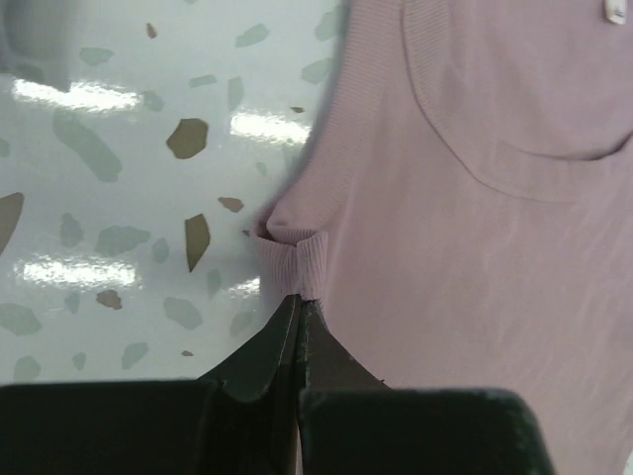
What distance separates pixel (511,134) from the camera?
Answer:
It's about 0.210 m away.
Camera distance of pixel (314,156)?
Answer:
Close to 0.179 m.
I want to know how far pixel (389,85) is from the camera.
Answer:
About 0.183 m from the camera.
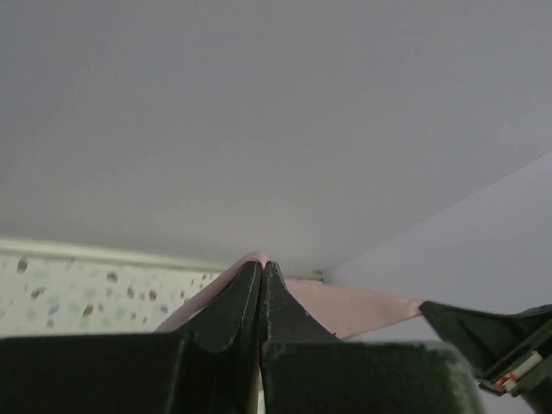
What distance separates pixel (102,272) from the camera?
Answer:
It's about 0.558 m away.
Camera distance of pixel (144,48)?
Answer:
Close to 0.317 m.
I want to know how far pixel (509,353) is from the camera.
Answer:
About 0.305 m from the camera.
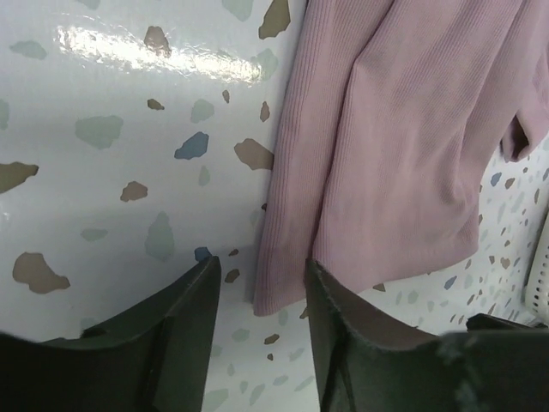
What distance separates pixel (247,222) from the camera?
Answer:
It's about 0.162 m away.
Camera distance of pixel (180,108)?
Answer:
Close to 0.130 m.
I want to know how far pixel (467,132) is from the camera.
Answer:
About 0.223 m from the camera.
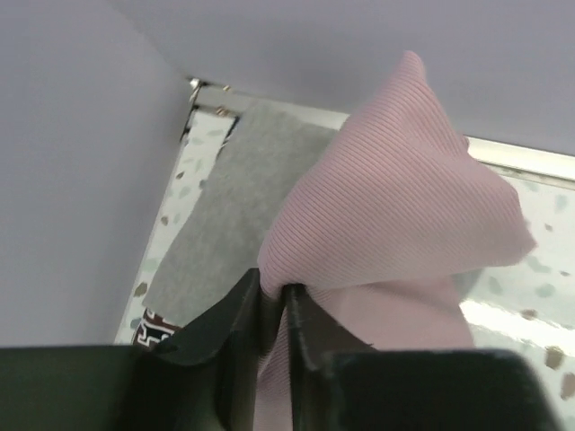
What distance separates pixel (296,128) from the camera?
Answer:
It's about 0.280 m away.
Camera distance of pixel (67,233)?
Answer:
Close to 0.322 m.
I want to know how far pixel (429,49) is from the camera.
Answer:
About 0.228 m from the camera.
